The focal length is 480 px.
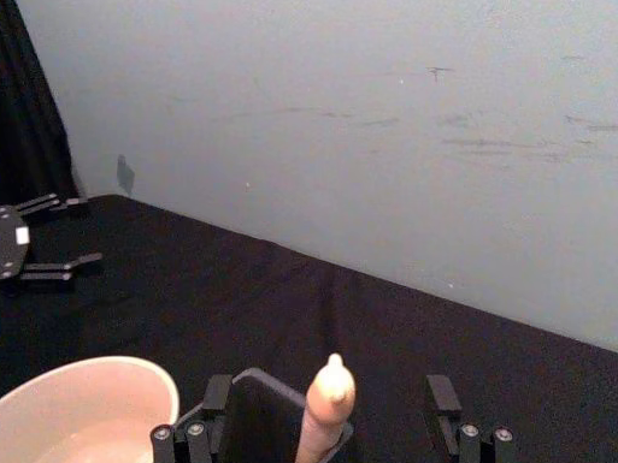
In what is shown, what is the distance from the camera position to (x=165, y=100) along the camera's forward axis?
67.5cm

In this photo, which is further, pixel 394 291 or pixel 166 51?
pixel 166 51

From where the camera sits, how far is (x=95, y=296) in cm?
55.7

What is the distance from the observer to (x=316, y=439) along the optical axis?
0.173m

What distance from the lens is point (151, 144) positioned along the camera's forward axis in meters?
0.750

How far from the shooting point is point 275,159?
1.881 feet

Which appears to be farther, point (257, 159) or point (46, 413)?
point (257, 159)

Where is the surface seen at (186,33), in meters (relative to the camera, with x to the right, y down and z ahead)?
(-0.152, -0.246, 0.589)

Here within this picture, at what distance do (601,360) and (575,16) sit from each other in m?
0.256

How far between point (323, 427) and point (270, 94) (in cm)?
43.4

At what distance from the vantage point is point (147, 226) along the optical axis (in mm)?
736

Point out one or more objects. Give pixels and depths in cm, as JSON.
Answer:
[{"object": "wide round cream-white cup", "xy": [46, 456], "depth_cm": 31.1}]

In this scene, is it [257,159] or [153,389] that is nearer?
[153,389]

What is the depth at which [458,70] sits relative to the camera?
385 mm

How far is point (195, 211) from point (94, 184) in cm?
34.5

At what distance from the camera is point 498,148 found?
38.9 centimetres

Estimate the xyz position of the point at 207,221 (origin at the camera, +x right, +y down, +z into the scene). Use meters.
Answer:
(-0.155, -0.015, 0.728)

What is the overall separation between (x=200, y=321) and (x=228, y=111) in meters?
0.268
